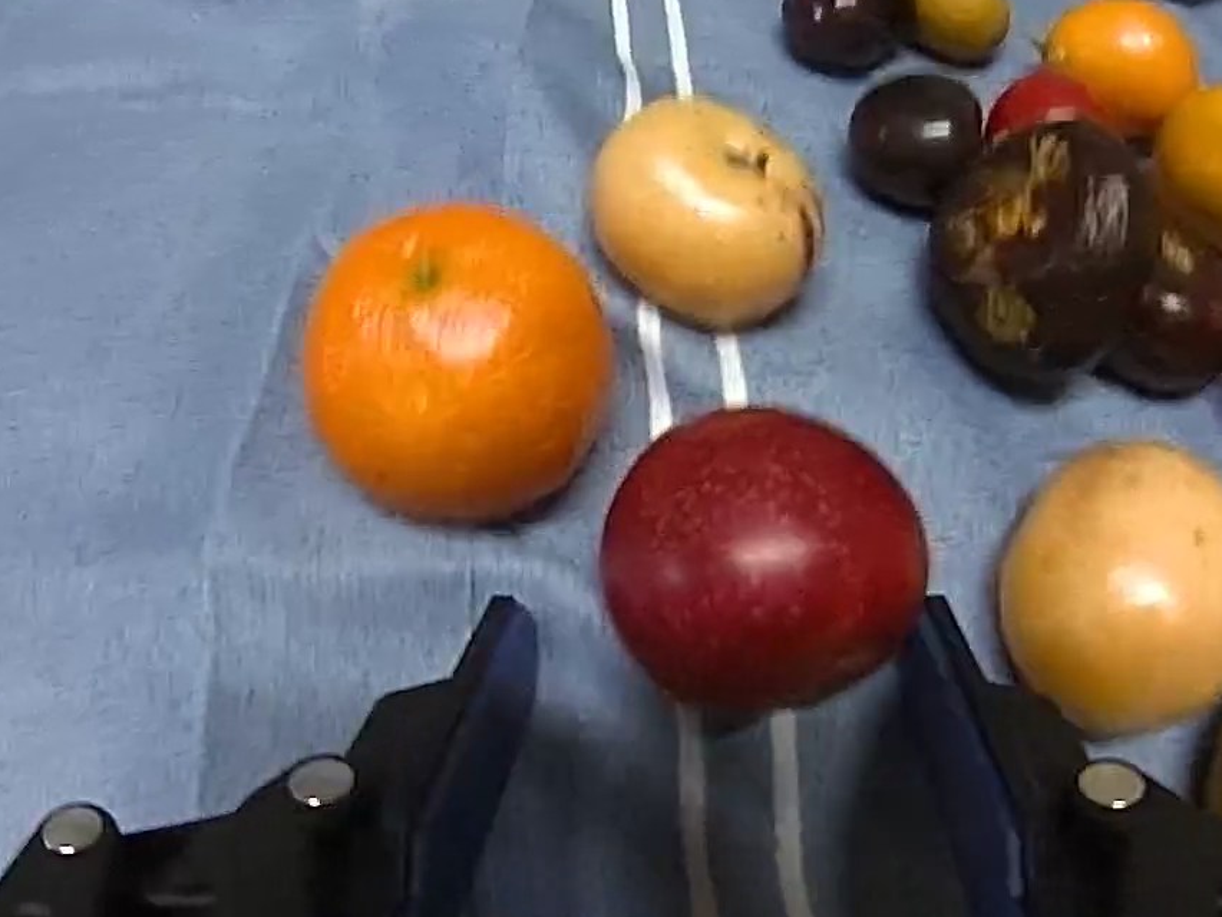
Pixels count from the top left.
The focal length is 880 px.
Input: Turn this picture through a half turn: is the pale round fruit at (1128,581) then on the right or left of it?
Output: left
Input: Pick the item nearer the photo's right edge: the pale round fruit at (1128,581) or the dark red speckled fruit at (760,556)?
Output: the pale round fruit
